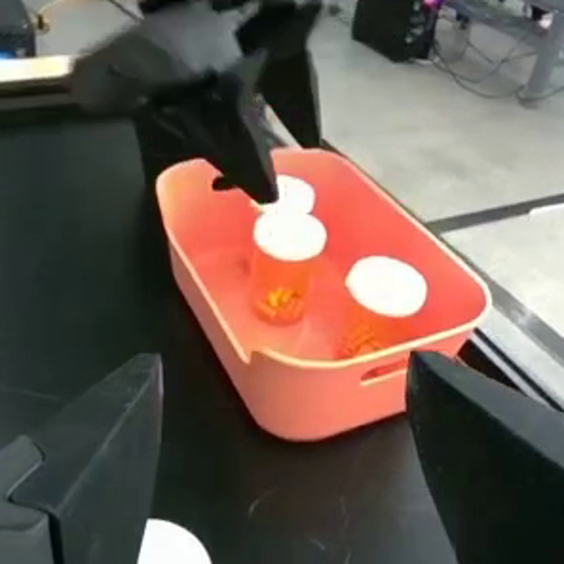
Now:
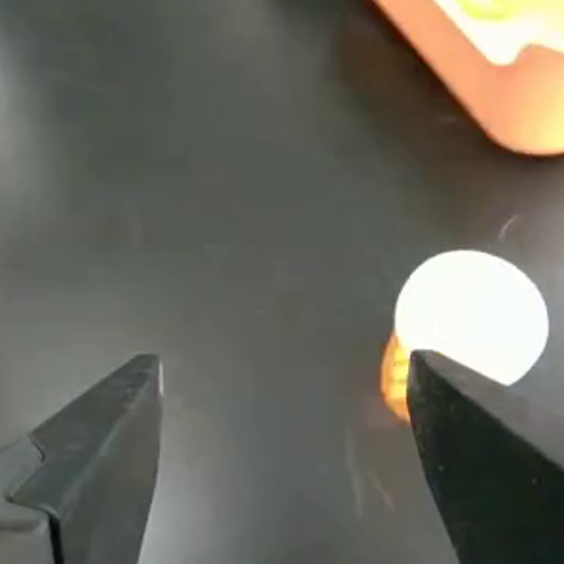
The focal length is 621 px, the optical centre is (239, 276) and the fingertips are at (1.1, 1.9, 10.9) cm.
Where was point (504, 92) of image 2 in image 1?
[254, 385]
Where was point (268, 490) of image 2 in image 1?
out of view
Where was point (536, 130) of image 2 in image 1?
[284, 420]
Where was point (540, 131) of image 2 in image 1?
[288, 421]
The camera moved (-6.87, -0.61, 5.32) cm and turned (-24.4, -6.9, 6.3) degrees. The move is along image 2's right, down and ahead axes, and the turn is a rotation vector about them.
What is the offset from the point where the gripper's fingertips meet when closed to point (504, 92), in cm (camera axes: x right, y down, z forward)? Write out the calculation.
Match in image 1: (254, 385)
Lens distortion: small
Without the rotation = (254, 385) rotated by (24.4, 6.9, -6.3) degrees = (329, 109)
Disparity in x = 329 − 504 = -175 px
Pixels from centre = 329 − 239 = 90 px
Depth = (focal length × move right − pixels from centre × move ahead) / disparity = (621 × (-6.87) − 90 × 5.32) / (-175) = (-4266.27 − 478.8) / (-175) = -4745.07 / (-175) = 27.1 cm
Right of the camera ≈ 11.7 cm
Down from the camera ≈ -8.1 cm
From the fingertips = (right, down, depth) − fingertips = (11.7, -8.1, 27.1) − (1.1, 1.9, 10.9) = (10.6, -10.0, 16.2) cm
Between the fingers? no
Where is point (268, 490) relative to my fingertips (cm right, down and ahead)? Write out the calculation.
Match in image 1: out of view, so can't triangulate
Depth by eye ≈ 22.8 cm
Right of the camera = (x − centre x) × depth / focal length = (268 − 239) × 22.8 / 621 = 1.1 cm
Down from the camera = (y − centre y) × depth / focal length = (490 − 276) × 22.8 / 621 = 7.9 cm
From the fingertips = (right, down, depth) − fingertips = (1.1, 7.9, 22.8) − (1.1, 1.9, 10.9) = (0.0, 6.0, 11.9) cm
Between the fingers? no
